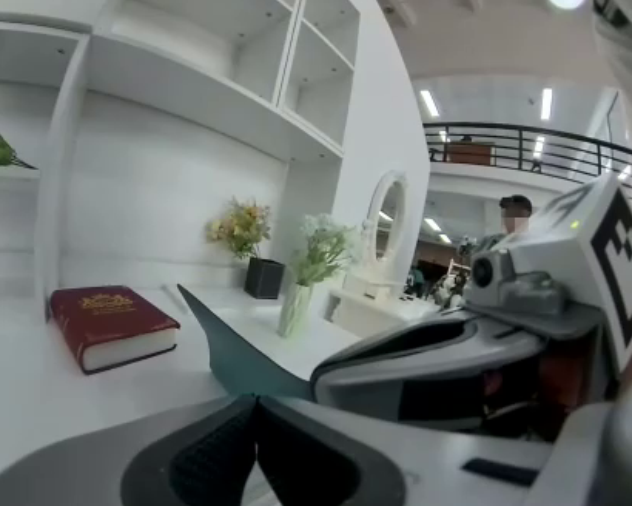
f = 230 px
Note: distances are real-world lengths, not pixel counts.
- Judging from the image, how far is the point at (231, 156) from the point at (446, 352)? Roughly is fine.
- ~30in
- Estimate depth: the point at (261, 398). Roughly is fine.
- I'd say 4in.
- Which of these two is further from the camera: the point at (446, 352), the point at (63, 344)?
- My answer is the point at (63, 344).
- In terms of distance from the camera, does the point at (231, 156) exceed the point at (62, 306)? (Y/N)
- Y
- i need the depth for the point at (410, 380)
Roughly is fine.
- It's about 4in away.
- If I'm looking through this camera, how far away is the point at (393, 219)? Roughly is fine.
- I'd say 74in.
